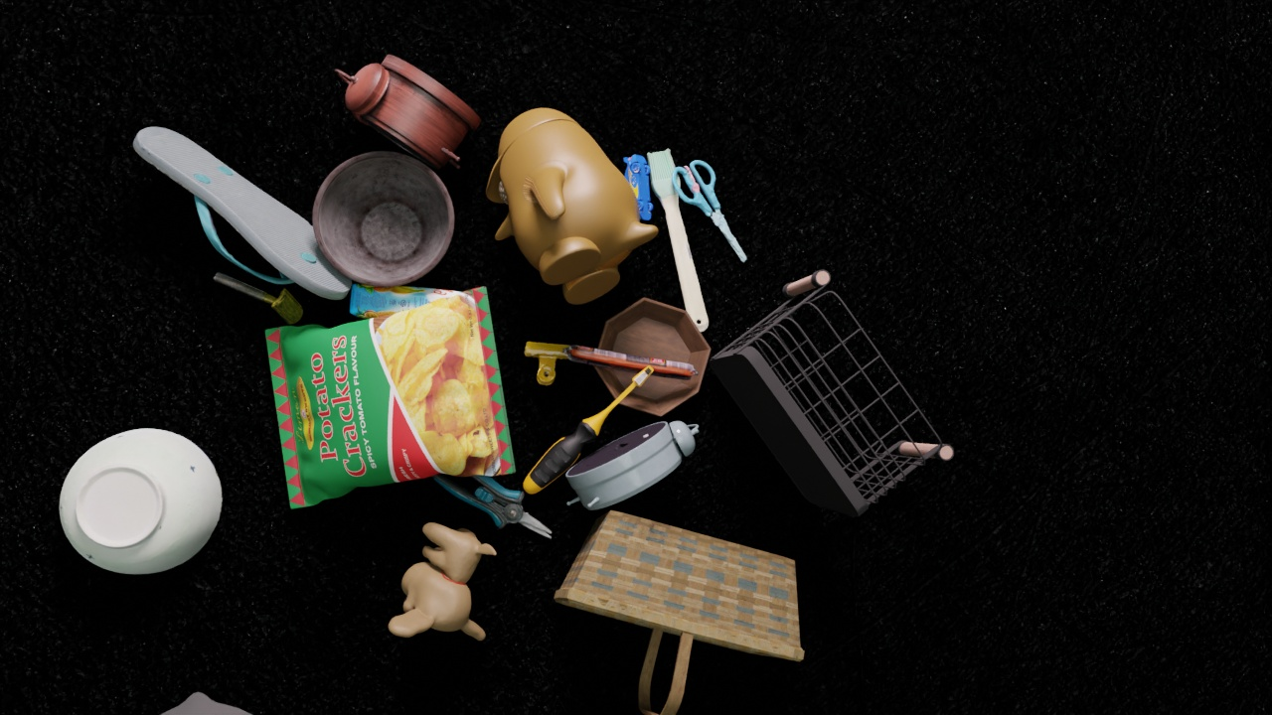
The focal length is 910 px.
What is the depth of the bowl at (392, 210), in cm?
99.0
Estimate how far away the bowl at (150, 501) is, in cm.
93.4
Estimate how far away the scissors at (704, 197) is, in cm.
106.9
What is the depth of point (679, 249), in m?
1.056
